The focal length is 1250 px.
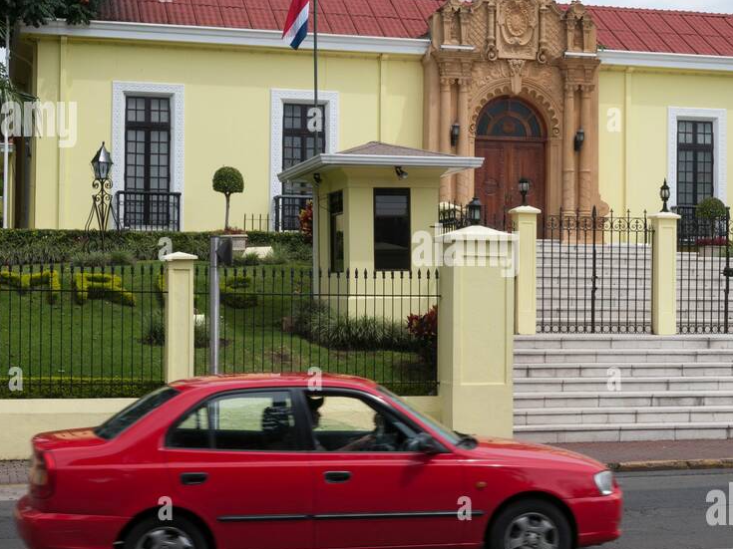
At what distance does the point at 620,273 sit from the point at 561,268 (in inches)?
42.8

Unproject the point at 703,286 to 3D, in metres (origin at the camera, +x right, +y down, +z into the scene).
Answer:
(5.72, 0.20, 20.91)

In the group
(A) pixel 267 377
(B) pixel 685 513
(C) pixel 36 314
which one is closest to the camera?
(A) pixel 267 377

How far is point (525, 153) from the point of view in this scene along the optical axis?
3002 centimetres

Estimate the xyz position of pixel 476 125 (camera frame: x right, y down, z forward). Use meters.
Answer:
(2.61, -3.56, 29.73)

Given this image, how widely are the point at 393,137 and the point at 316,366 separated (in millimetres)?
13892

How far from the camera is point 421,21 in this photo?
102 ft

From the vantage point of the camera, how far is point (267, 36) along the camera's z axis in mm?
28914

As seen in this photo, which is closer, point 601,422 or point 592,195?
point 601,422

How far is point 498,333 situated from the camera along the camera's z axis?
50.2ft

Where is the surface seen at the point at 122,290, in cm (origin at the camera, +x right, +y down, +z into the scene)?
(-293, 19, 1537)

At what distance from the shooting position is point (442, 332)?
1568 cm

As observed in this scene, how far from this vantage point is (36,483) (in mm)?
8194

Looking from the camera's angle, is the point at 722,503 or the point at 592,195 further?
the point at 592,195

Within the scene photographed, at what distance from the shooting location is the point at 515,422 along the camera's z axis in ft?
52.9

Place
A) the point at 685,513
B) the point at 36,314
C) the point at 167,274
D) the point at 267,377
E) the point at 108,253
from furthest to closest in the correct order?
the point at 108,253, the point at 36,314, the point at 167,274, the point at 685,513, the point at 267,377

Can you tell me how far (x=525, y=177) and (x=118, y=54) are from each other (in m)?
9.78

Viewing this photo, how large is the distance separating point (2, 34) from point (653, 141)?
15.3m

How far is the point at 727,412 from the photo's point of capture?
651 inches

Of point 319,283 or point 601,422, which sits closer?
point 601,422

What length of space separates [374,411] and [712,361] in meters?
10.7

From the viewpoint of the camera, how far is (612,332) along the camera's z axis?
19029 mm

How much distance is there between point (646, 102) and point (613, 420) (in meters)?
16.2
